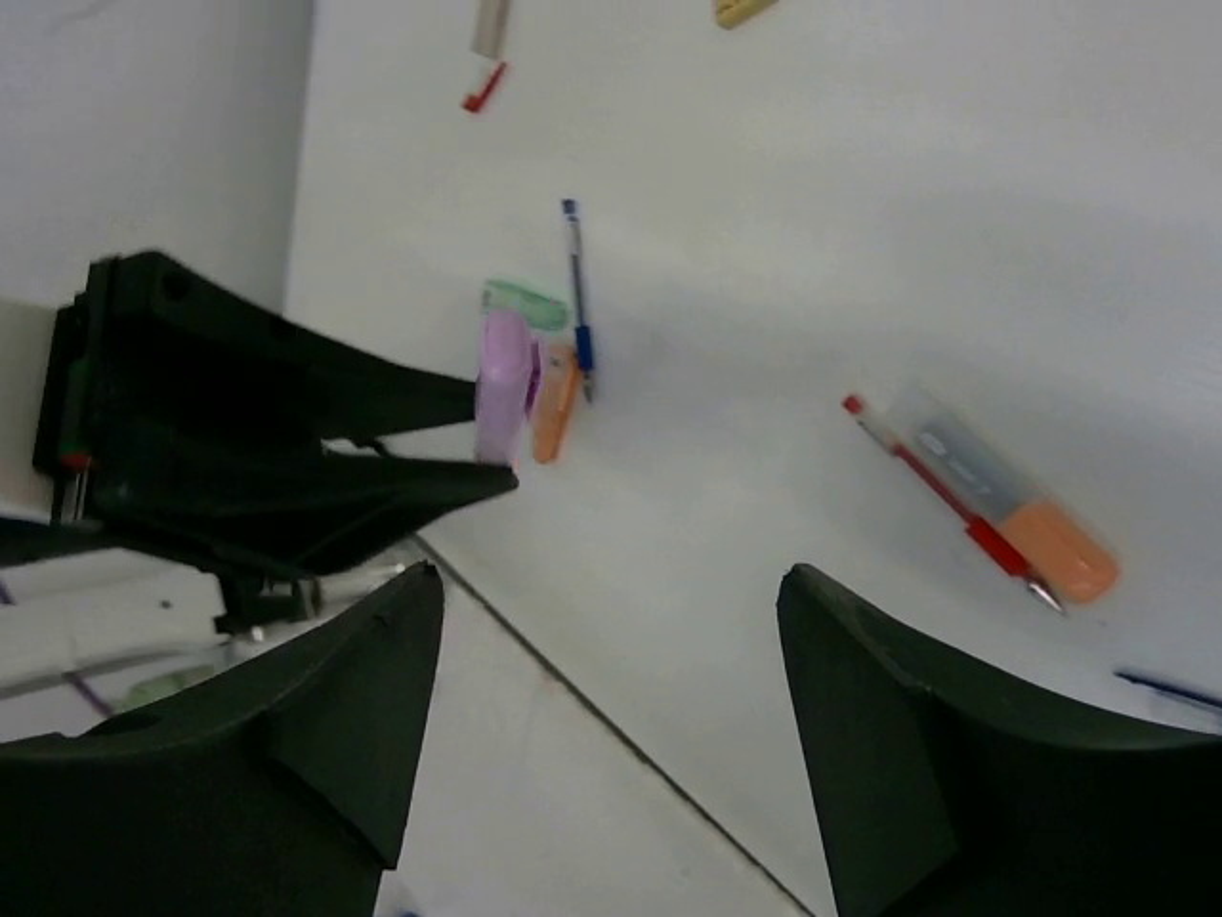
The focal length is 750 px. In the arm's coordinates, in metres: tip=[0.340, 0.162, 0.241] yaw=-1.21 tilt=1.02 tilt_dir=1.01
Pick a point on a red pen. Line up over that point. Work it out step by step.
Red pen: pixel (982, 533)
Where the gripper would land: (1015, 470)
Offset right in the picture: about -0.011 m
Offset up in the picture: about -0.029 m
Picture right, in the arm's axes = (cos(yaw), sin(yaw)) = (cos(-1.21), sin(-1.21)) = (0.353, -0.936)
Picture up, in the arm's axes = (-sin(yaw), cos(yaw)) = (0.936, 0.353)
Move = offset right * picture right + offset up * picture up = -0.011 * (0.353, -0.936) + (-0.029) * (0.936, 0.353) = (-0.031, 0.000) m
Target = tip + move = (0.340, 0.162) + (-0.031, 0.000) = (0.309, 0.162) m
Length of the move = sqrt((-0.031)^2 + 0.000^2) = 0.031 m
Lined up before the move (within 0.02 m)? 0.031 >= 0.02, so no
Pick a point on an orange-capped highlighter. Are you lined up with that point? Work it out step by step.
Orange-capped highlighter: pixel (562, 377)
Where the gripper would land: (1015, 470)
Offset right in the picture: about -0.282 m
Offset up in the picture: about 0.043 m
Picture right, in the arm's axes = (cos(yaw), sin(yaw)) = (cos(-1.21), sin(-1.21)) = (0.353, -0.936)
Picture up, in the arm's axes = (-sin(yaw), cos(yaw)) = (0.936, 0.353)
Move = offset right * picture right + offset up * picture up = -0.282 * (0.353, -0.936) + 0.043 * (0.936, 0.353) = (-0.059, 0.279) m
Target = tip + move = (0.340, 0.162) + (-0.059, 0.279) = (0.281, 0.441) m
Length of the move = sqrt((-0.059)^2 + 0.279^2) = 0.285 m
Lined up (within 0.02 m)? 0.285 >= 0.02, so no
